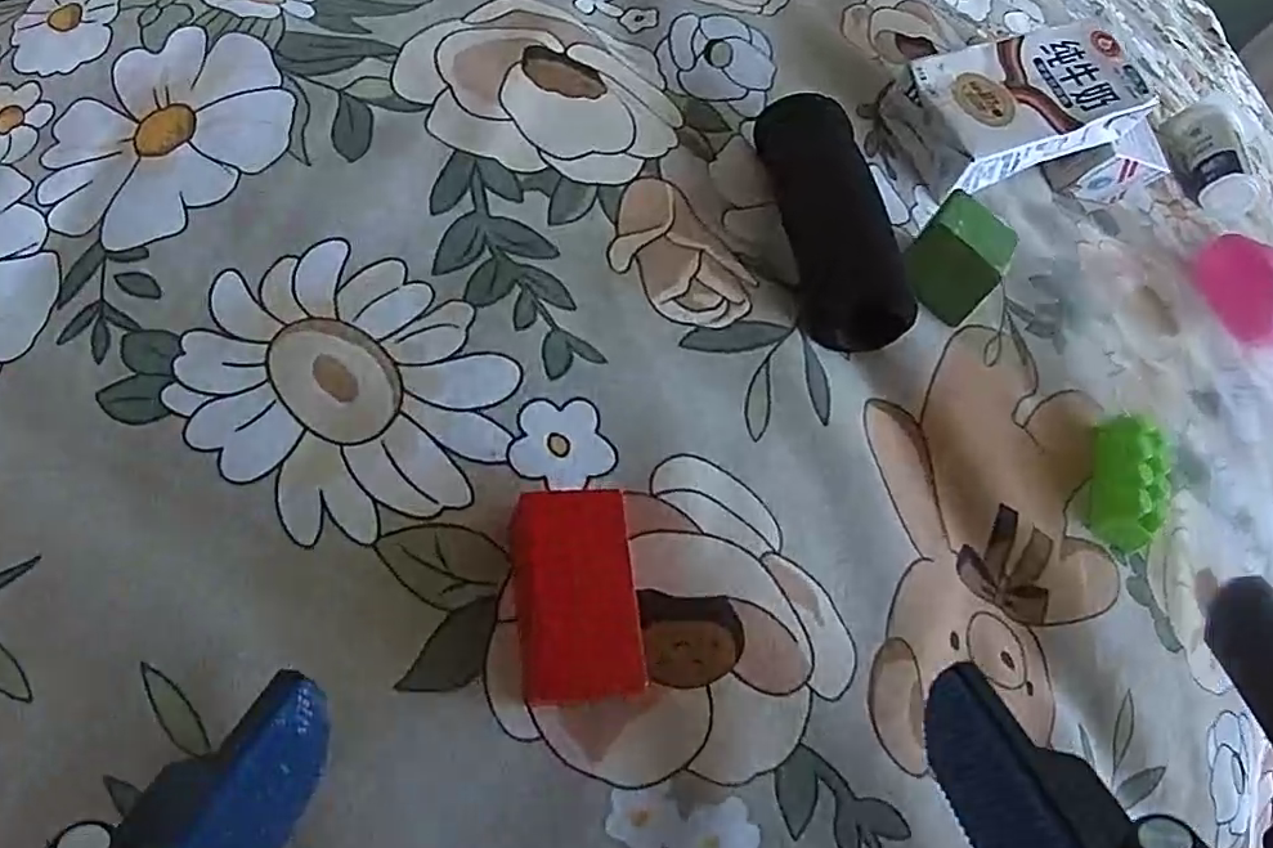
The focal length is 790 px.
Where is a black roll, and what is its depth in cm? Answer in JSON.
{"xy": [837, 221], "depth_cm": 21.8}
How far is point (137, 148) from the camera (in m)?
0.167
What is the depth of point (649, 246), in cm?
21.2
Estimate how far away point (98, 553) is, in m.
0.130
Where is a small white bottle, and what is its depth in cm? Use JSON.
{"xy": [1204, 144], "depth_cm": 38.3}
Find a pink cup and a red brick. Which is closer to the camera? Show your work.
Pink cup: pixel (1255, 288), depth ≈ 31.8 cm
Red brick: pixel (579, 595), depth ≈ 14.4 cm
Depths: 14.4 < 31.8
Answer: red brick
